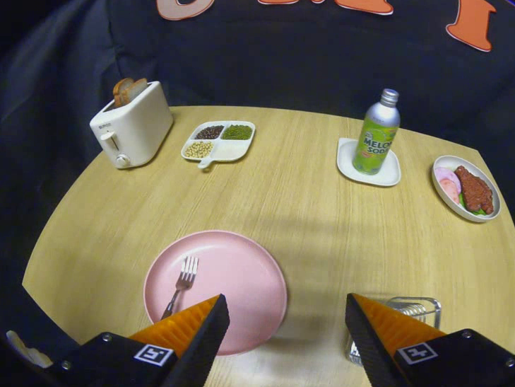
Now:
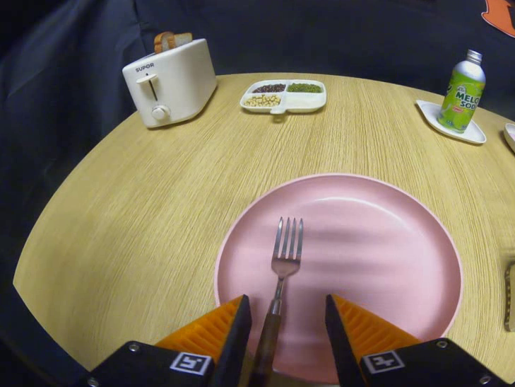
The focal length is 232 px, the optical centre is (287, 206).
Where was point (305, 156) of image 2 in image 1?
[214, 206]
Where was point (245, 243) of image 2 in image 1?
[163, 274]
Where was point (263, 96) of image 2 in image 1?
[201, 143]
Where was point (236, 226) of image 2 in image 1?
[156, 262]
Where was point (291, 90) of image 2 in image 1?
[224, 137]
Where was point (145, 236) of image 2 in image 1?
[114, 260]
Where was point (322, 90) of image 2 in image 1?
[250, 135]
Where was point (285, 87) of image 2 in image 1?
[222, 131]
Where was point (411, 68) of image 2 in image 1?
[357, 97]
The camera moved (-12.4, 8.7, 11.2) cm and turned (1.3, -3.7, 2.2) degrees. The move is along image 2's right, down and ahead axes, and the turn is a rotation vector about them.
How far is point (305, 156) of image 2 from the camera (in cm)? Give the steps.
Match in image 1: (214, 206)
Lens distortion: too large to triangulate
Depth by eye ≈ 28.7 cm
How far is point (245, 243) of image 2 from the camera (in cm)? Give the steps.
Match in image 1: (163, 274)
Lens distortion: too large to triangulate
Depth by eye ≈ 19.2 cm
